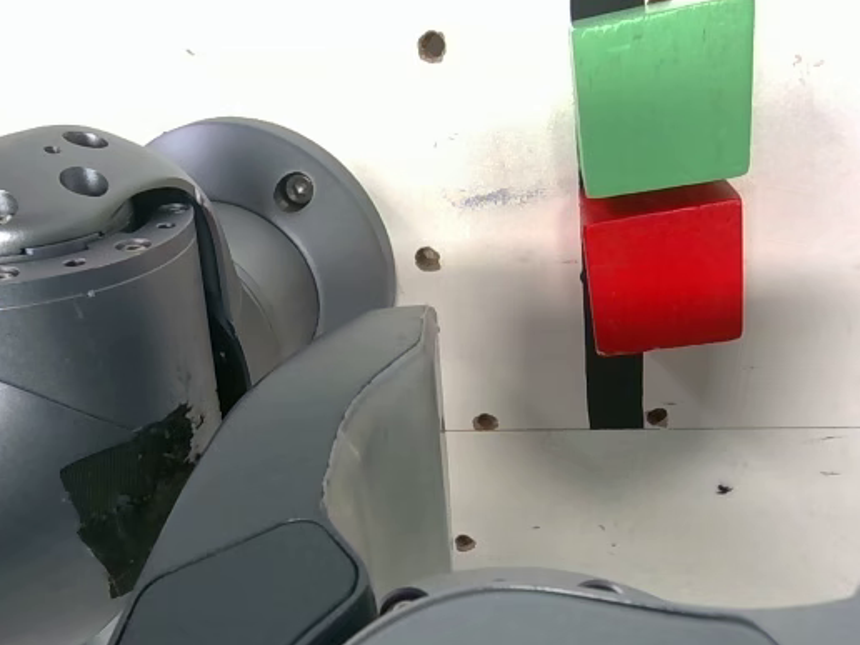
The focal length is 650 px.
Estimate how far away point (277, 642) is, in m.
0.063
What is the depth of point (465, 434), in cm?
26.3
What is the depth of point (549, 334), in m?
0.234
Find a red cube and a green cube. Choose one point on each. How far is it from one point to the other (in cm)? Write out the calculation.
Red cube: at (664, 250), depth ≈ 17.1 cm
Green cube: at (660, 70), depth ≈ 15.0 cm
Gap across the image ≈ 3.9 cm
Depth gap = 17.1 − 15.0 = 2.1 cm
Straight-line distance = √(gap across the image² + depth gap²) = √(3.9² + 2.1²) = 4.4 cm
